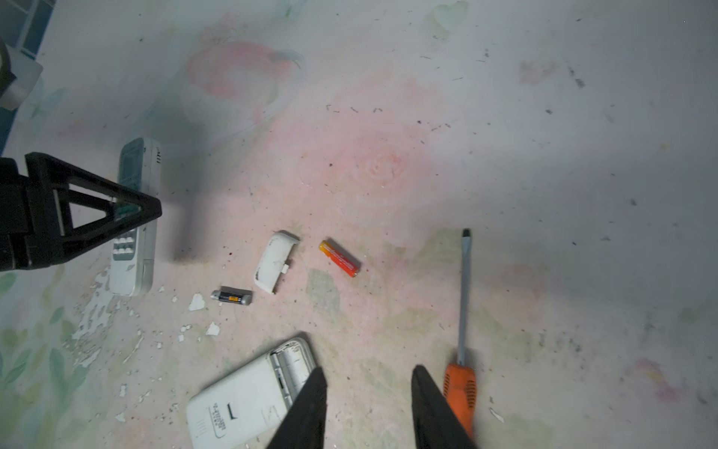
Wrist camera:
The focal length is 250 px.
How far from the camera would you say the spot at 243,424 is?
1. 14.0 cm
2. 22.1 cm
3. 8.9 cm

2.

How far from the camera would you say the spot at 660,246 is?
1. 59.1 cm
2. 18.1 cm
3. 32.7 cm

2.

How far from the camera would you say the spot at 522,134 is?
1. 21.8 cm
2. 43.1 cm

1.

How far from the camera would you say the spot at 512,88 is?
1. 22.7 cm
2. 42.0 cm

1.

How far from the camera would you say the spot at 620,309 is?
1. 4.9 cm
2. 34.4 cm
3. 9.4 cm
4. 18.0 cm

4.

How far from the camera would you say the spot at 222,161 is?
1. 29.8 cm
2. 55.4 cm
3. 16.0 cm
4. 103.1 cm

1.

